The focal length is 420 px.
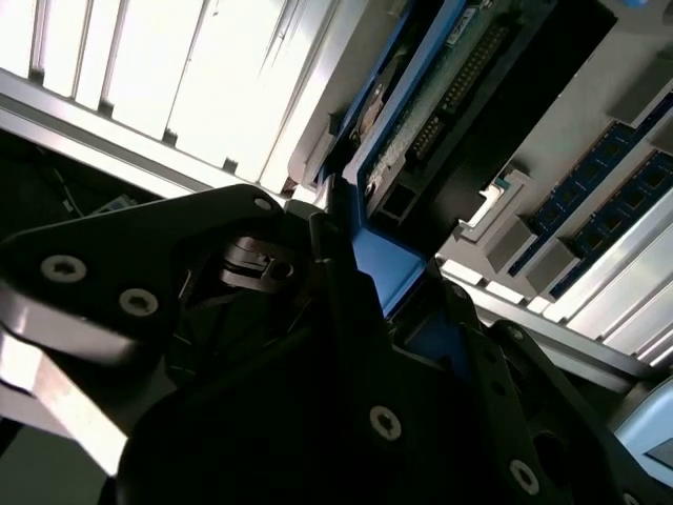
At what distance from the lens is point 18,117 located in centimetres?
24.9

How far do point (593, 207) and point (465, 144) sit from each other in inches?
8.73

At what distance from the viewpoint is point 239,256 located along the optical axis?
0.337 feet

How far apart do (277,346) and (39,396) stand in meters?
0.039

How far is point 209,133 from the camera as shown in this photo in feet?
0.838

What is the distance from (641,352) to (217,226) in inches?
15.41

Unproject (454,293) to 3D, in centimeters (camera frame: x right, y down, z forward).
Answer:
(3.5, 1.3, 12.2)

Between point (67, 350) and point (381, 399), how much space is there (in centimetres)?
5.0

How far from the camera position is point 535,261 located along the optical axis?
287 millimetres

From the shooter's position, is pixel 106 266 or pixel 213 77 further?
pixel 213 77

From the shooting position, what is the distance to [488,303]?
0.321 m

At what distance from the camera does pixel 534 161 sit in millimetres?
256

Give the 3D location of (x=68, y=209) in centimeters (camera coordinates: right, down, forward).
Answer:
(-77.1, -11.7, 119.3)

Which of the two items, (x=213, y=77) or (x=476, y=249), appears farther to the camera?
(x=476, y=249)

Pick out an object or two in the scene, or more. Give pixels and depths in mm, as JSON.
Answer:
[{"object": "disk", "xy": [421, 117], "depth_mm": 111}]

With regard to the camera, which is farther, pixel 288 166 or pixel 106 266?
pixel 288 166

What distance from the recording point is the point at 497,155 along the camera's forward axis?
99 mm

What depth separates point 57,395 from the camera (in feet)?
0.208
